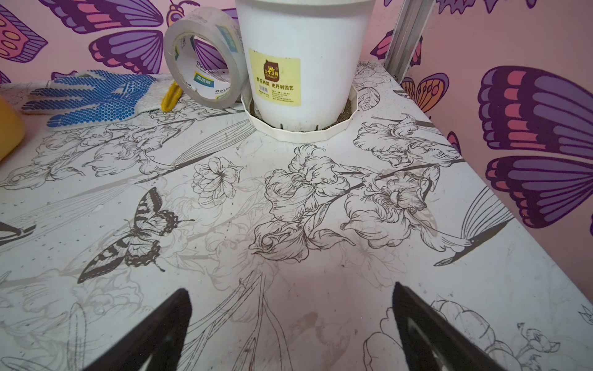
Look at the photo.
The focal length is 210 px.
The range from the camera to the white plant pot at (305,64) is 20 cm.
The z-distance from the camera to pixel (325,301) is 16 cm.
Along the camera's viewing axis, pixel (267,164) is 24 cm out.
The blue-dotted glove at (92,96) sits 32 cm from the camera.
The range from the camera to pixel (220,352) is 14 cm.
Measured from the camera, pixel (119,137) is 27 cm away.
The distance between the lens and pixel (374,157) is 26 cm.
